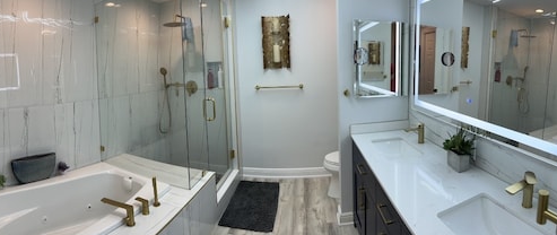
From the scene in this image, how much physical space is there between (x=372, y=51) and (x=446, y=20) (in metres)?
0.66

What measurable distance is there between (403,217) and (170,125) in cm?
223

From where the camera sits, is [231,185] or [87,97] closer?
[87,97]

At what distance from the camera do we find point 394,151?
208 cm

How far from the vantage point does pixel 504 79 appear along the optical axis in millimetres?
1504

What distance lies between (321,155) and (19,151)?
9.70 feet

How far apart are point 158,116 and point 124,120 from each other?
39 centimetres

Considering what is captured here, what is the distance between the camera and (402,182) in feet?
5.08

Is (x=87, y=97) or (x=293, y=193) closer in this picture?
(x=87, y=97)

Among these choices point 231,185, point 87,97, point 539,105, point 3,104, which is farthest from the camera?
point 231,185

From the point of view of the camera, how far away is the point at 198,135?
2.85 meters

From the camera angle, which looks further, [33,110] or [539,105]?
[33,110]

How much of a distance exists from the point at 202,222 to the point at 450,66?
6.85ft

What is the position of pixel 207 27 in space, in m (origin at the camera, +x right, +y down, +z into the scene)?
(-0.74, -0.93, 3.03)

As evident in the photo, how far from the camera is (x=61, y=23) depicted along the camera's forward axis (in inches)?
98.3

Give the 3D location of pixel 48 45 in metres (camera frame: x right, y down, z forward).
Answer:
(-1.96, -0.61, 2.42)

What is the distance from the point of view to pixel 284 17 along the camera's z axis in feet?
11.2

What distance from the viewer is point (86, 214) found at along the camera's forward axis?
8.15ft

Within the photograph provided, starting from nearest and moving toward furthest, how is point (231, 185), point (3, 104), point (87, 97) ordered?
point (3, 104)
point (87, 97)
point (231, 185)

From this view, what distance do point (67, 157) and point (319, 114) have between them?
8.59 feet

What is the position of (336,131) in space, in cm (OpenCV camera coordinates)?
(68, 17, 367)

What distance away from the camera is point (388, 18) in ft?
8.11

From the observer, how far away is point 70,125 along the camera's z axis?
2610mm
